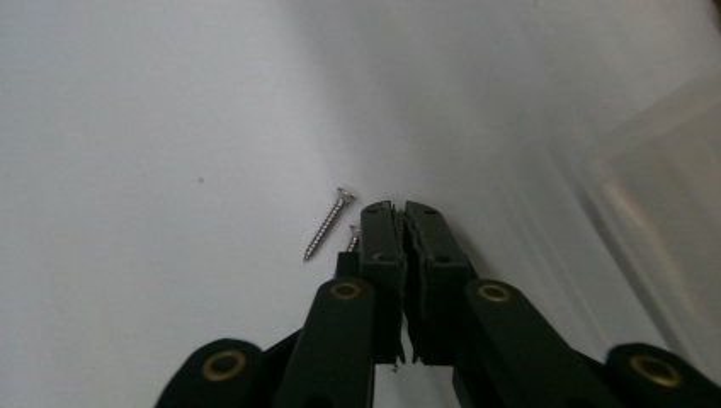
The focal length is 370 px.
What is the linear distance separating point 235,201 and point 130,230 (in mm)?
36

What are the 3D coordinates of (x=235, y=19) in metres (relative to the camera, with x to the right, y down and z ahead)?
(-0.045, -0.067, 0.133)

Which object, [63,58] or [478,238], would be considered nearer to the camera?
[478,238]

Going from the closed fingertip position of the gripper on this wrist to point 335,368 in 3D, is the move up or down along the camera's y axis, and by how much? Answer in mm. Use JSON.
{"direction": "down", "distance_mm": 16}

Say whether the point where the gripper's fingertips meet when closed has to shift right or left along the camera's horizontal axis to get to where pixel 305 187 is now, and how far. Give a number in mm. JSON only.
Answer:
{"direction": "left", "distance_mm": 26}

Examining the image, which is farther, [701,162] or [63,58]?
[63,58]

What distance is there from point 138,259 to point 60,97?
0.067 metres

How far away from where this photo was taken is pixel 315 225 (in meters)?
0.117

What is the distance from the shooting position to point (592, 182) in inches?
4.50

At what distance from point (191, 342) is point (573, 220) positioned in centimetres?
12.3

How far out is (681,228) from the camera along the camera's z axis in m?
0.110

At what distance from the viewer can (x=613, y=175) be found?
0.114m

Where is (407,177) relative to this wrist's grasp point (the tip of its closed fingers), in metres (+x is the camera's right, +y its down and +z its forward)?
(0.006, -0.015, 0.006)

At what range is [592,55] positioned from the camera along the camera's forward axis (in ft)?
0.401

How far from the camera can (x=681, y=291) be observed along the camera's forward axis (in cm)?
10.7

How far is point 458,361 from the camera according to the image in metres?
0.073

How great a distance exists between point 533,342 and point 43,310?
0.464ft

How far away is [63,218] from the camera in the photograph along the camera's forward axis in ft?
0.401

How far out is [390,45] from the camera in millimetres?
127

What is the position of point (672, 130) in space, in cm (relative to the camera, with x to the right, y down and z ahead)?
(9.8, -2.3, 11.5)

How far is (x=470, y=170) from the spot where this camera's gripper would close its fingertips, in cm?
3.2

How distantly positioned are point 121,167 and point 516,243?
13.1 cm

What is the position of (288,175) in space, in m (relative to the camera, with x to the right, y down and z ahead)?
(-0.023, -0.009, 0.120)

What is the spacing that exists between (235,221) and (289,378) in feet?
0.254
